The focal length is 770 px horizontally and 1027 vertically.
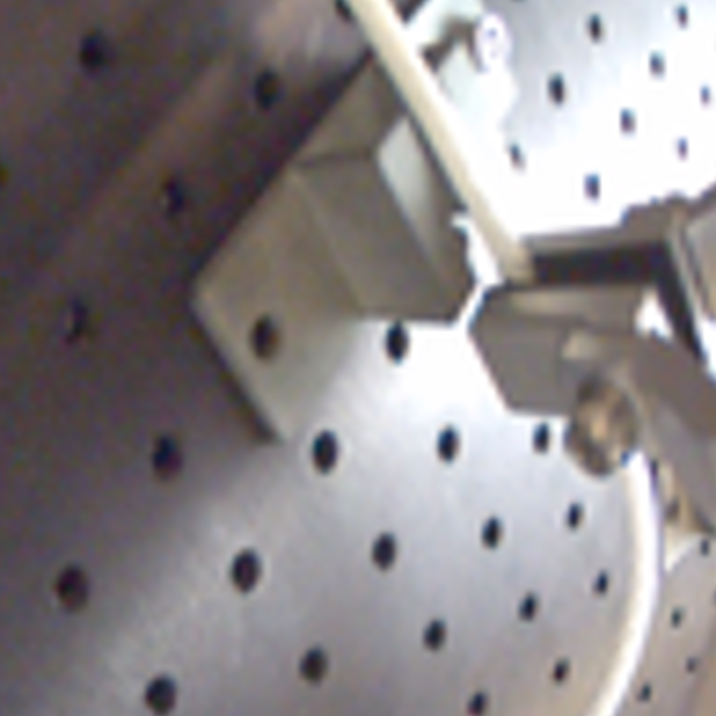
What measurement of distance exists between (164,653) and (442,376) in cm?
7.7

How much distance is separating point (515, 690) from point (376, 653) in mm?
53

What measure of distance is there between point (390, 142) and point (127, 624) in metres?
0.08

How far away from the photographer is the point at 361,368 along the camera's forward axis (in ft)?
0.53

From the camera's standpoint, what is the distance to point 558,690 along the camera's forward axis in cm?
21.2

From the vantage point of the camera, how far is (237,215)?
141 mm

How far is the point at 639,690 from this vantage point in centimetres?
24.4

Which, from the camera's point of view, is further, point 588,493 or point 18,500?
point 588,493

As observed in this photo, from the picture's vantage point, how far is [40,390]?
0.394 feet

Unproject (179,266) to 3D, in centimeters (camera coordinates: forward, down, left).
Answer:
(13.4, -1.2, 3.2)

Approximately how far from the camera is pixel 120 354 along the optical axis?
0.422 feet

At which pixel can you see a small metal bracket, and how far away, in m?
(332, 237), 0.147 m

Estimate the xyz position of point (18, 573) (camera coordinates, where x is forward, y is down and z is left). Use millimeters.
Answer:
(119, 28, 57)

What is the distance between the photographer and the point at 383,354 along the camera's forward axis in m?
0.17

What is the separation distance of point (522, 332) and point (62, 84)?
82 millimetres

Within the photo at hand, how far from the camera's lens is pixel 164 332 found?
0.13m

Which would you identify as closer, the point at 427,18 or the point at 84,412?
the point at 84,412

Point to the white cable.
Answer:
(390,32)

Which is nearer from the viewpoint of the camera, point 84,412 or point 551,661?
point 84,412
